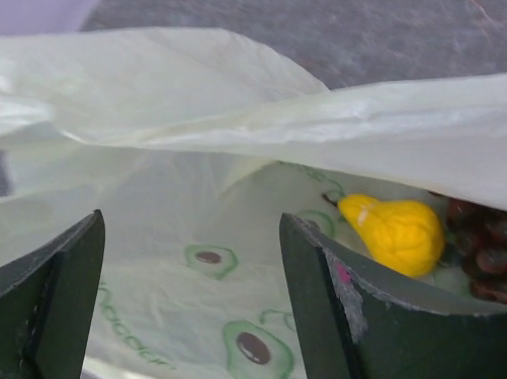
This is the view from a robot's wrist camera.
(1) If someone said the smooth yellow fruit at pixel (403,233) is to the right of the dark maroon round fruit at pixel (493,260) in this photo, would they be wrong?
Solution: yes
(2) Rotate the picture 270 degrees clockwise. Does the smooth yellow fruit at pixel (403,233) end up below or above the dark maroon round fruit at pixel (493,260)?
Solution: below
